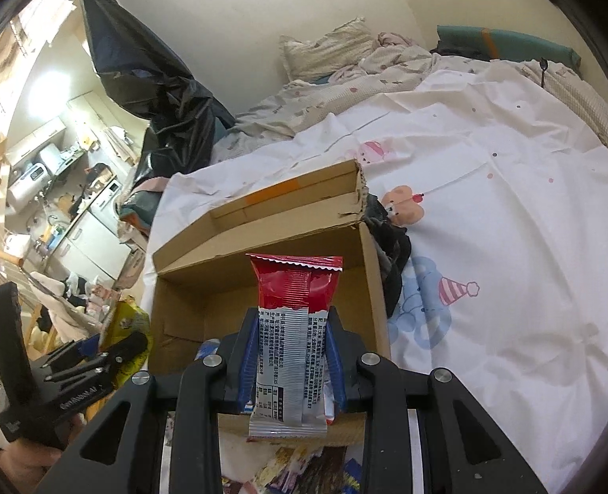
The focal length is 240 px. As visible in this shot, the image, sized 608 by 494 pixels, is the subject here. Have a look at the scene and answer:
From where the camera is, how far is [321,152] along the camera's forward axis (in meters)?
0.625

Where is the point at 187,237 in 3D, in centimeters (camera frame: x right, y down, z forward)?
(-19.4, -1.6, 37.5)

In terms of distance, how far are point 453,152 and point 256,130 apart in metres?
0.785

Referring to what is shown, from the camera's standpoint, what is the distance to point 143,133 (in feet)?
9.015

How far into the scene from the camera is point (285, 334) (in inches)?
4.30

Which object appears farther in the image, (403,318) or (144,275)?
(144,275)

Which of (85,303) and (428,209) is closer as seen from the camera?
(428,209)

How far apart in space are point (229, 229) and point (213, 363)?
1.208 ft

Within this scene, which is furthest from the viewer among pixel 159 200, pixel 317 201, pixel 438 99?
pixel 159 200

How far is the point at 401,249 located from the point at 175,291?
1.058 feet

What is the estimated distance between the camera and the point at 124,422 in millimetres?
44

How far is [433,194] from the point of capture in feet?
1.115

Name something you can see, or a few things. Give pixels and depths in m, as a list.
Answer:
- red-and-silver snack bar [295,345]: 0.109 m

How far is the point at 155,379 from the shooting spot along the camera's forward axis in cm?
6.5

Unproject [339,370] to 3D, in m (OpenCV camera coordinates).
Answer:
(0.013, 0.043, 0.078)

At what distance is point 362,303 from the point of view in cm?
27.3

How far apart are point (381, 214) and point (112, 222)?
293.4 centimetres

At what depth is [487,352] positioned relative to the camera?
180mm
